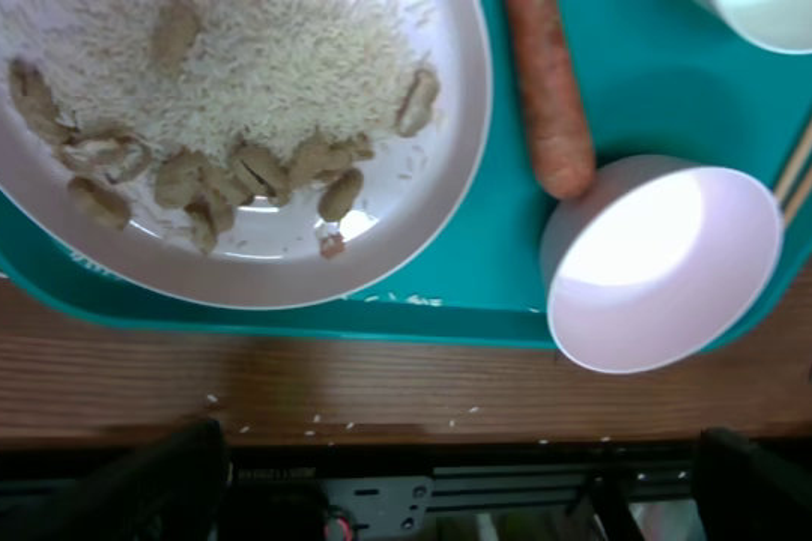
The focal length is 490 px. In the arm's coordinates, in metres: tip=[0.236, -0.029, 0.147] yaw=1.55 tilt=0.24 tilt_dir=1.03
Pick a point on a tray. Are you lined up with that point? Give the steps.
Tray: pixel (698, 98)
Going straight down, the gripper lands at: (390, 165)
Offset right in the picture ≈ 0.153 m
Offset up in the picture ≈ 0.023 m
Picture right, in the arm's axes = (cos(yaw), sin(yaw)) = (cos(1.55), sin(1.55)) = (0.021, 1.000)
Picture up, in the arm's axes = (-sin(yaw), cos(yaw)) = (-1.000, 0.021)
Move = offset right × picture right + offset up × picture up = 0.153 × (0.021, 1.000) + 0.023 × (-1.000, 0.021) = (-0.020, 0.153) m
New position = tip + move = (0.236, -0.029) + (-0.020, 0.153) = (0.216, 0.124) m
Distance to move = √((-0.020)² + 0.153²) = 0.154 m
Lined up (within 0.02 m)? 0.154 ≥ 0.02, so no
